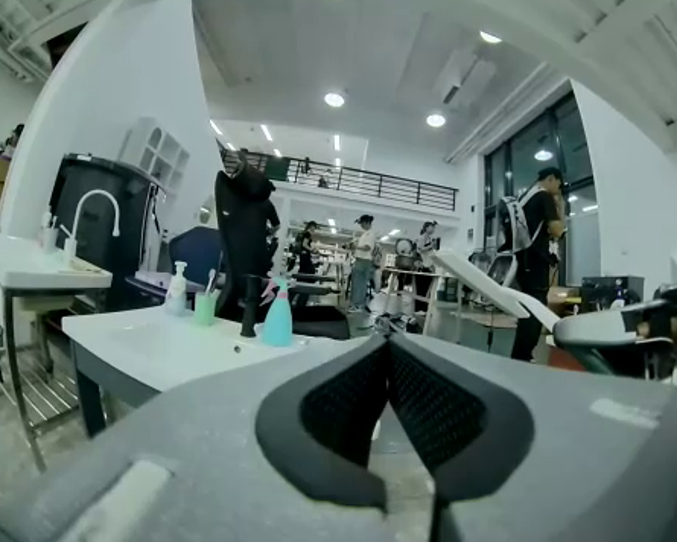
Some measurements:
The depth at the point at x=530, y=245 is 1.4 m.
Looking at the point at x=406, y=81 and the point at x=232, y=358, the one further back is the point at x=406, y=81.
Checking the point at x=511, y=70 against the point at x=473, y=143, the one with less depth is the point at x=511, y=70.
The range from the camera to the point at x=361, y=28 is 2.9 m.
The camera sees the point at x=571, y=166 at a depth of 2.5 m.
